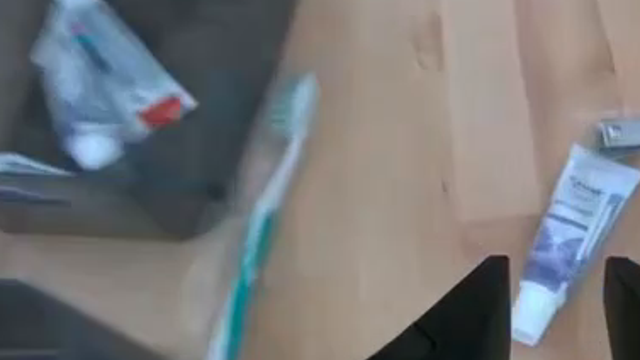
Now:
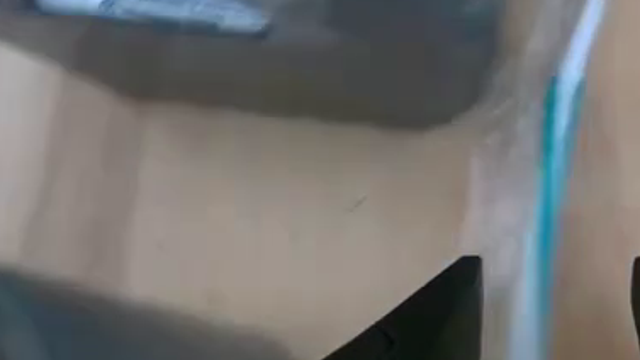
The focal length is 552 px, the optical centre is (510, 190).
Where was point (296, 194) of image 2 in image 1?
[102, 282]
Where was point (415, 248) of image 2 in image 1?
[166, 309]
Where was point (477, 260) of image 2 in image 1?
on the gripper
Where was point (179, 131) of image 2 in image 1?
[36, 249]
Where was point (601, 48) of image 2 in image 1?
[288, 192]
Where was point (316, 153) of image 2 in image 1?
[117, 258]
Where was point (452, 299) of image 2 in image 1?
on the gripper
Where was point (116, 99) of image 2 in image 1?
[0, 232]
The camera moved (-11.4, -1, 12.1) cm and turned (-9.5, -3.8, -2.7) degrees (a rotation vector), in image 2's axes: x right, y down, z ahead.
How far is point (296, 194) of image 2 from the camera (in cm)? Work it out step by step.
Same point in image 1: (102, 282)
Lens distortion: small
Without the rotation = (102, 282) rotated by (9.5, 3.8, 2.7) degrees = (158, 170)
Shift in x = 158 − 296 = -138 px
Pixels from centre = 158 − 510 = -352 px
Depth = (focal length × move right − pixels from centre × move ahead) ÷ shift = (552 × (-11.4) − (-352) × 12.1) ÷ (-138) = (-6292.8 − (-4259.2)) ÷ (-138) = -2033.6 ÷ (-138) = 14.7 cm
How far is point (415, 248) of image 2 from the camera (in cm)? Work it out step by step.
Same point in image 1: (166, 309)
Lens distortion: small
Without the rotation = (166, 309) rotated by (9.5, 3.8, 2.7) degrees = (218, 199)
Shift in x = 218 − 415 = -197 px
Pixels from centre = 218 − 510 = -292 px
Depth = (focal length × move right − pixels from centre × move ahead) ÷ shift = (552 × (-11.4) − (-292) × 12.1) ÷ (-197) = (-6292.8 − (-3533.2)) ÷ (-197) = -2759.6 ÷ (-197) = 14.0 cm
